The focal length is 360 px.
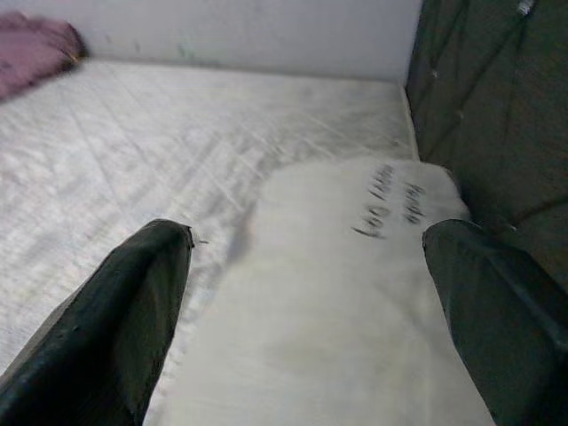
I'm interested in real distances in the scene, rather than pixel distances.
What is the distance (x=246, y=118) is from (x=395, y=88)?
1.658ft

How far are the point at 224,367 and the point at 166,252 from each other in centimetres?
23.5

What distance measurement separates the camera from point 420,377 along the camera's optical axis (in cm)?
25.7

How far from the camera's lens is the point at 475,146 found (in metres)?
0.50

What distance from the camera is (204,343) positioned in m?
0.30

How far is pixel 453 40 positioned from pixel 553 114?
1.387 feet

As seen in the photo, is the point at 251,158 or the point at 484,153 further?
the point at 251,158

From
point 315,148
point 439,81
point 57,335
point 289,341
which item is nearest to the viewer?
point 57,335

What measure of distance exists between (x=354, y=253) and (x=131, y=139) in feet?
2.43

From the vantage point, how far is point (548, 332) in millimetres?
60

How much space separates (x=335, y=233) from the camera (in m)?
0.38

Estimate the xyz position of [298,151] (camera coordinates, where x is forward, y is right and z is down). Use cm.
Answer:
(85.7, 3.6, -14.0)

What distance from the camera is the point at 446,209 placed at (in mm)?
427

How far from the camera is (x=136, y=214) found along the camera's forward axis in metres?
0.67

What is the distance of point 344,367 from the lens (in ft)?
0.88

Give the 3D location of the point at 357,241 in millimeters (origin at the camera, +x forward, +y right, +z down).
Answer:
(365, 74, 31)

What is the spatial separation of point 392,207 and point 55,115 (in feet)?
3.31

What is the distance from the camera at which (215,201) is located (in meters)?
0.71

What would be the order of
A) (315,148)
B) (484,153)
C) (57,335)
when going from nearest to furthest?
(57,335), (484,153), (315,148)

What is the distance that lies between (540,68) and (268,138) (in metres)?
0.62

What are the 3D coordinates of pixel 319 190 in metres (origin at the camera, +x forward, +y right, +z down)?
(0.464, 0.045, -0.026)

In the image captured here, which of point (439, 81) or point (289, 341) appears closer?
point (289, 341)

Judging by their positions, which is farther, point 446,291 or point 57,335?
point 446,291
